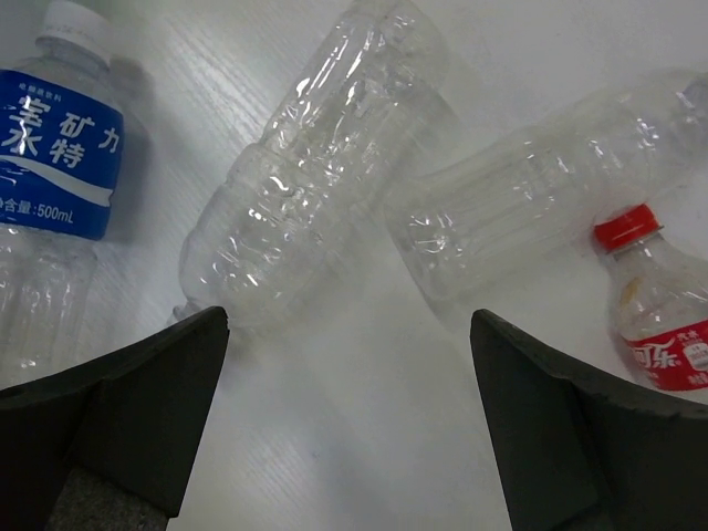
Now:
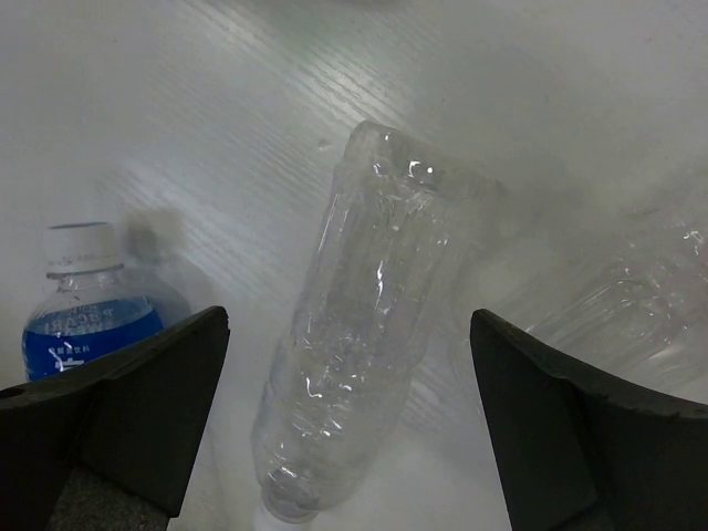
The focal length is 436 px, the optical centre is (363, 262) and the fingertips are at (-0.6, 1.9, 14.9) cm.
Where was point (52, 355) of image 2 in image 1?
[22, 91]
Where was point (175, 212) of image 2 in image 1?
[169, 57]
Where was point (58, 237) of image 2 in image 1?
[66, 7]
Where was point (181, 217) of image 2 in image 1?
[174, 62]
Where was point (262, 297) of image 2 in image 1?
[226, 151]
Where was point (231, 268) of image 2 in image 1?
[205, 117]
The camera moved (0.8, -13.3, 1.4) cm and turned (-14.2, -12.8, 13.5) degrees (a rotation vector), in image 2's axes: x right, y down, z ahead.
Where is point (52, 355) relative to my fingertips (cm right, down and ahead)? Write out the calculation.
In image 1: (22, 91)
Lens distortion: small
Corrected for the turn = (22, 91) rotated by (14.2, 12.8, -13.5) degrees = (92, 64)
Disparity in y = 64 − 355 = -291 px
Pixels from centre = 64 − 262 = -198 px
Depth = (focal length × move down − pixels from centre × move ahead) / disparity = (436 × (-13.3) − (-198) × 1.4) / (-291) = (-5798.8 − (-277.2)) / (-291) = -5521.6 / (-291) = 19.0 cm
Right of the camera ≈ -13.8 cm
Down from the camera ≈ 4.1 cm
From the fingertips = (right, down, depth) − fingertips = (-13.8, 4.1, 19.0) − (-0.6, 1.9, 14.9) = (-13.2, 2.2, 4.1) cm
Would closing now pinch that exact spot? no
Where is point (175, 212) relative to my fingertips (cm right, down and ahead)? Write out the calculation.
In image 1: (169, 57)
Lens distortion: small
Corrected for the turn = (169, 57) rotated by (14.2, 12.8, -13.5) degrees = (201, -22)
Disparity in y = -22 − 212 = -234 px
Pixels from centre = -22 − 262 = -284 px
Depth = (focal length × move down − pixels from centre × move ahead) / disparity = (436 × (-13.3) − (-284) × 1.4) / (-234) = (-5798.8 − (-397.6)) / (-234) = -5401.2 / (-234) = 23.1 cm
Right of the camera = (x − centre x) × depth / focal length = (175 − 363) × 23.1 / 436 = -10.0 cm
Down from the camera = (y − centre y) × depth / focal length = (212 − 262) × 23.1 / 436 = -2.6 cm
From the fingertips = (right, down, depth) − fingertips = (-10.0, -2.6, 23.1) − (-0.6, 1.9, 14.9) = (-9.4, -4.5, 8.2) cm
Would closing now pinch that exact spot? no
